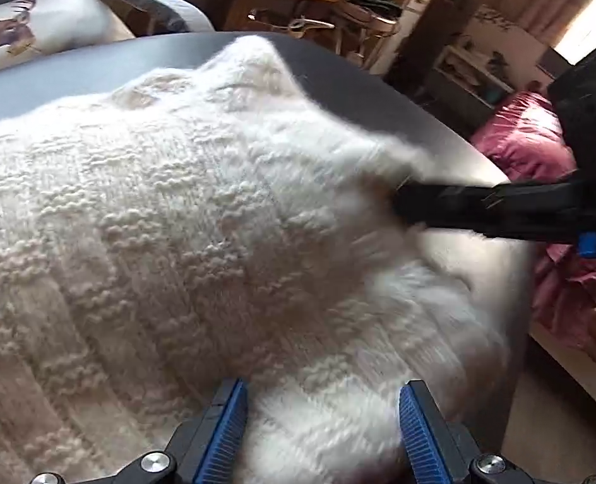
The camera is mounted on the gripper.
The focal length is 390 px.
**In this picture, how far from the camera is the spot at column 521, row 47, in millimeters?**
The depth is 2153 millimeters.

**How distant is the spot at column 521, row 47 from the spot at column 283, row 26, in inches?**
It comes to 79.1 inches.

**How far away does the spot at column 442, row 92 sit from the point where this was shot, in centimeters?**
Somewhere near 244.7 centimeters.

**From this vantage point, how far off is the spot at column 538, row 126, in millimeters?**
Approximately 1129 millimeters.

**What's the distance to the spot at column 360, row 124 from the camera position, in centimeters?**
46.9 centimeters.

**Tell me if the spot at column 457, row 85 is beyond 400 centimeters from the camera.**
No

